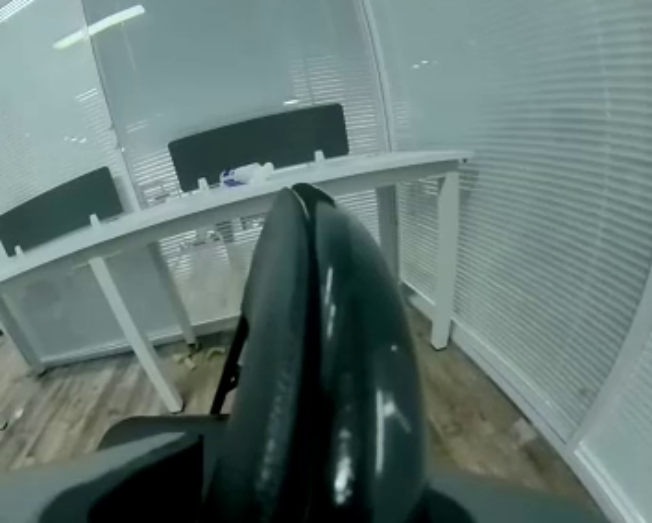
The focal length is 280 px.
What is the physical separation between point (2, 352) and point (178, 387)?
7.265 feet

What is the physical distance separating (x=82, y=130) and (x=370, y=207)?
1.436 meters

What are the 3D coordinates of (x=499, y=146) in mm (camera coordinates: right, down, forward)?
(517, -341, 779)

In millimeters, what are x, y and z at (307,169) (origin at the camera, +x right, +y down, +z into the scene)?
(-60, -341, 1023)

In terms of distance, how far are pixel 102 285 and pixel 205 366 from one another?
666 mm

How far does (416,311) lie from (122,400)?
4.897 feet

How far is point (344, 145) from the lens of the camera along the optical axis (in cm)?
128.1

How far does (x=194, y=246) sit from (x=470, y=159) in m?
1.217

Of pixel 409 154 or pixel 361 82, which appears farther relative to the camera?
pixel 361 82

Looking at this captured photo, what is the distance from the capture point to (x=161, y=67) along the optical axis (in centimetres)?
97.4

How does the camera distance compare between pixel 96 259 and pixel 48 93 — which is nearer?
pixel 96 259

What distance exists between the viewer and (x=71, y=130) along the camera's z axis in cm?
90.8

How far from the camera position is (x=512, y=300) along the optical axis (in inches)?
33.21

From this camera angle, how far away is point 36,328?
107.8 cm

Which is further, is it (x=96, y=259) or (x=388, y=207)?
(x=388, y=207)

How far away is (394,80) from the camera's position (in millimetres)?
1174

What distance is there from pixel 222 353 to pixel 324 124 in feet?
3.852

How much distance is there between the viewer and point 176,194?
115.3 centimetres

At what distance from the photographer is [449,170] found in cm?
85.2

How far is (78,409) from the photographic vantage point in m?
0.870

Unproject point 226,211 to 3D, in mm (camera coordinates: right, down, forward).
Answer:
(-255, -136, 696)
